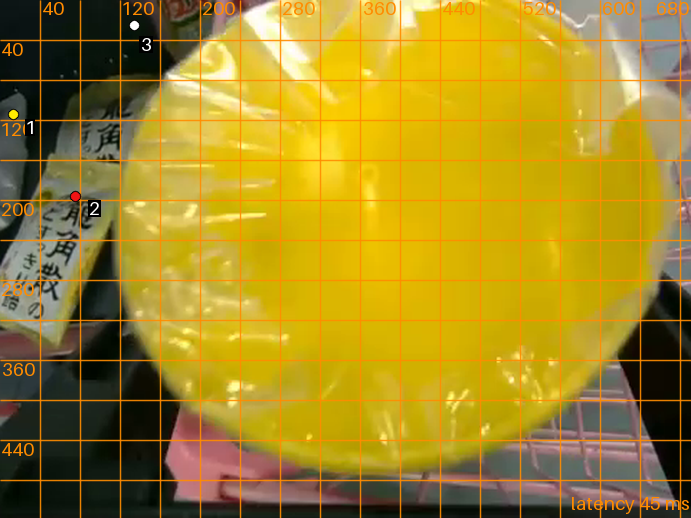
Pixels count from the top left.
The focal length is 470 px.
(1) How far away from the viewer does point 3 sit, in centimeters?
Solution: 48.6 cm
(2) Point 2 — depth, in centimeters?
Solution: 50.3 cm
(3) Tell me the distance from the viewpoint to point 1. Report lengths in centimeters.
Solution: 58.6 cm
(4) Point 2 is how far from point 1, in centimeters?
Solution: 18.3 cm
